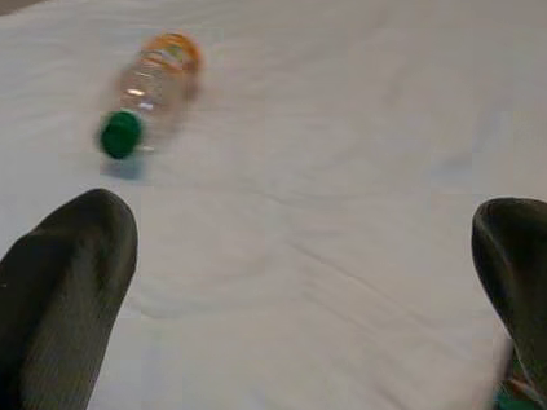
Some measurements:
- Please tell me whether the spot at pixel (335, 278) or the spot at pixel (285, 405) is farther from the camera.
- the spot at pixel (335, 278)
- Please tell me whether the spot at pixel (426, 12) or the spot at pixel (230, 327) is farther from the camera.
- the spot at pixel (426, 12)
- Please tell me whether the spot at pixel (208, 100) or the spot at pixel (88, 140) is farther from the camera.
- the spot at pixel (208, 100)
